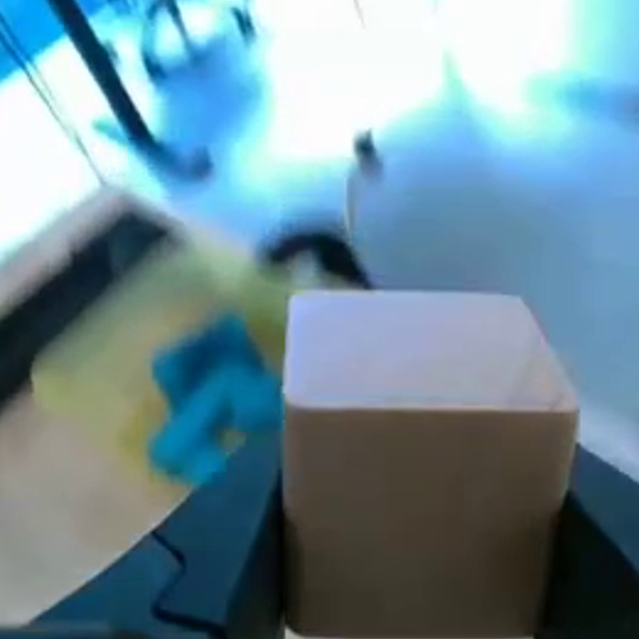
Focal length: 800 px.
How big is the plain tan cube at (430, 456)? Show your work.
True span ≈ 4.2 cm
Edges: (430, 293), (430, 637)
Apparent span = 637 - 293 = 344 px
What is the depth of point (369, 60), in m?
2.616
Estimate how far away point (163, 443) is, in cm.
44.4
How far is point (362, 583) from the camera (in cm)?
8.7
